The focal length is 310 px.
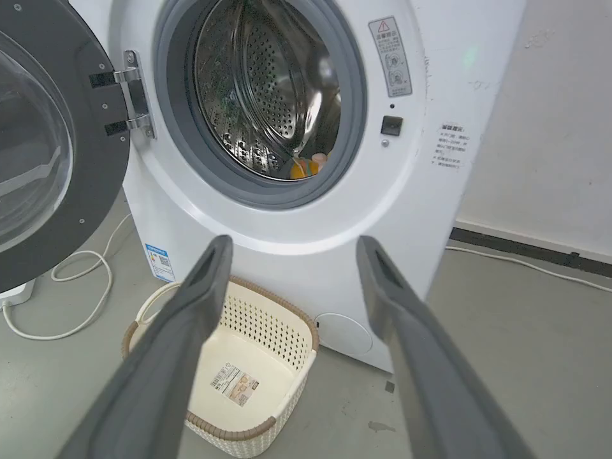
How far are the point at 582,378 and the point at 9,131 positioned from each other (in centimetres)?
106.2

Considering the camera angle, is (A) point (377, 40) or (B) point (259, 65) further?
(B) point (259, 65)

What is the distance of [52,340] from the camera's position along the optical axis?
0.663 m

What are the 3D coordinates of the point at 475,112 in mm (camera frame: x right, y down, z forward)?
(174, -120, 327)

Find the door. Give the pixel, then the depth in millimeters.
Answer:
[90, 172], 478 millimeters

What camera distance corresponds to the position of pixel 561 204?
83.8 cm

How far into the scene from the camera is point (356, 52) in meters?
0.360

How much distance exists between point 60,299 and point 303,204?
28.33 inches

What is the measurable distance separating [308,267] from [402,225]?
0.184 m

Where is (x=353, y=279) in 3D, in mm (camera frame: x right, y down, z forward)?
(77, 82, 517)

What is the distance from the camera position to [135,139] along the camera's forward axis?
54.6cm

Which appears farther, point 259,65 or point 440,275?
point 440,275

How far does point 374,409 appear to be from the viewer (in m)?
0.588

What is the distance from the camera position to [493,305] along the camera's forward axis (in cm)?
80.5

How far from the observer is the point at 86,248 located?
0.928 meters

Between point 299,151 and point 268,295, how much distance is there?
0.454 m

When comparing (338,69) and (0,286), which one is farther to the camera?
(0,286)

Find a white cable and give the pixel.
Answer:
(110, 287)

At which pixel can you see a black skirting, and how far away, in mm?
(568,258), 894 mm

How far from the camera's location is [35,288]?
0.785m
